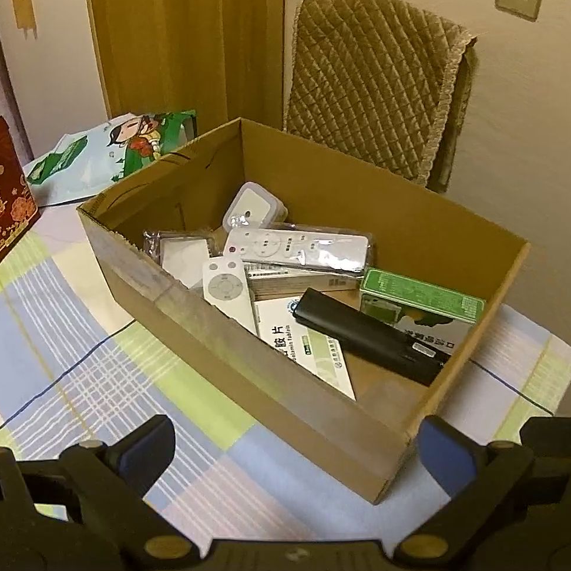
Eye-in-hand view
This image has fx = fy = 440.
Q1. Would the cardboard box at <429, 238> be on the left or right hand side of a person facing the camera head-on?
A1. Left

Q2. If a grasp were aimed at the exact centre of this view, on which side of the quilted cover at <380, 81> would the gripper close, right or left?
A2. Left

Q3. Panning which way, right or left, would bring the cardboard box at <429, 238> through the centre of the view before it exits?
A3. Right

